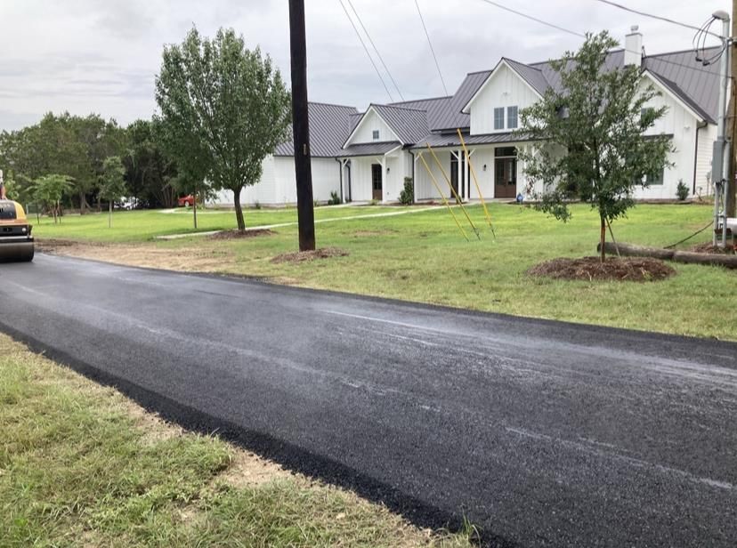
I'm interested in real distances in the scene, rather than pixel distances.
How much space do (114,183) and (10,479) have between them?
33502mm

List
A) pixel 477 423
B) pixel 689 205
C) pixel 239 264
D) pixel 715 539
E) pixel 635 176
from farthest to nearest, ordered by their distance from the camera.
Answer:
1. pixel 689 205
2. pixel 239 264
3. pixel 635 176
4. pixel 477 423
5. pixel 715 539

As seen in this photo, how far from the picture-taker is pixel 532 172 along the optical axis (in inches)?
442

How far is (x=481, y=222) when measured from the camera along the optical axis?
74.5 feet

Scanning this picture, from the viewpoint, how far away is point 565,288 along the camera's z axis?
958 cm

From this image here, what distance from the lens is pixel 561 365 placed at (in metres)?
5.70

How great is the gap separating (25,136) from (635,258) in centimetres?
5652

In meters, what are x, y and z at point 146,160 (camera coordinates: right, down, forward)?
(-20.60, -10.52, 55.34)

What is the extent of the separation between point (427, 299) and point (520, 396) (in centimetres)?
448

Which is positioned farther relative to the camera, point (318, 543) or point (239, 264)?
point (239, 264)

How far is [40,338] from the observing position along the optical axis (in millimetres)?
7367

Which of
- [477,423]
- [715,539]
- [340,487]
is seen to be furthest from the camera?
[477,423]

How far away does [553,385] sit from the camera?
5.14m

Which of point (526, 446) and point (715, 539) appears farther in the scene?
point (526, 446)

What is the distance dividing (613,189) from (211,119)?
15.1m

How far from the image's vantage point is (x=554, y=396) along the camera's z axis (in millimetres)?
4879

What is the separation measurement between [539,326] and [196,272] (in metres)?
8.50

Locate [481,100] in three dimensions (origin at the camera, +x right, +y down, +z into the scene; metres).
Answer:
(6.42, -9.84, 33.75)

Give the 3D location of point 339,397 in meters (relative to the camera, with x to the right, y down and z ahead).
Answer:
(-0.24, 1.03, 4.98)

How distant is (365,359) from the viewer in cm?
607

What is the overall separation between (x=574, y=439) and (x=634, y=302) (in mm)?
5063

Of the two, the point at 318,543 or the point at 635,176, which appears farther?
the point at 635,176

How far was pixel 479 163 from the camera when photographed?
34875 millimetres
